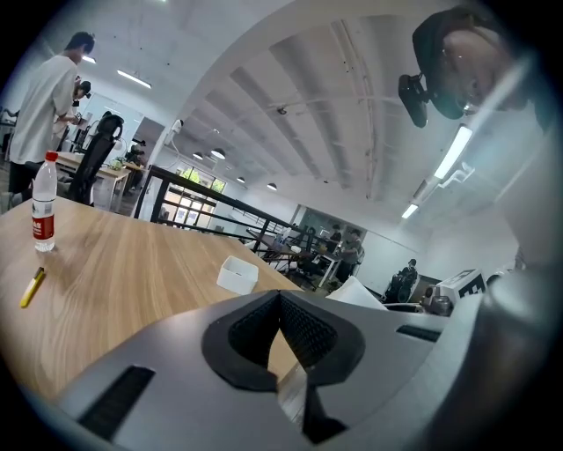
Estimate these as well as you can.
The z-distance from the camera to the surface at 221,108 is 3.10 m.
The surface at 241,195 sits 6.25 m from the camera.
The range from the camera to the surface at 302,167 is 5.22 m.
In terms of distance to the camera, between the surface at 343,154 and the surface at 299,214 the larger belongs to the surface at 299,214.
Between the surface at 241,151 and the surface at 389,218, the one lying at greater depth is the surface at 241,151.
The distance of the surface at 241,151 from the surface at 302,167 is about 2.72 m.
